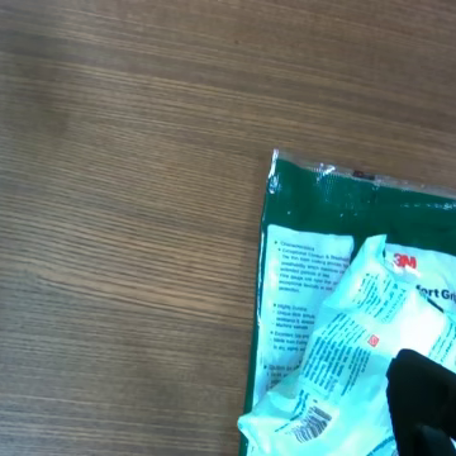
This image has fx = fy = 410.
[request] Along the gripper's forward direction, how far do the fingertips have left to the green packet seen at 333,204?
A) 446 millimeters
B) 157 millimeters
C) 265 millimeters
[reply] B
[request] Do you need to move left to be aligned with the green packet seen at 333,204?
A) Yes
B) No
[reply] B
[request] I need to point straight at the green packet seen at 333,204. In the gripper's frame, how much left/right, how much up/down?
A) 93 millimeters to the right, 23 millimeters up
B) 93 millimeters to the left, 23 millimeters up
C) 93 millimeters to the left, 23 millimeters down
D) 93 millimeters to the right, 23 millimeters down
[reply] D
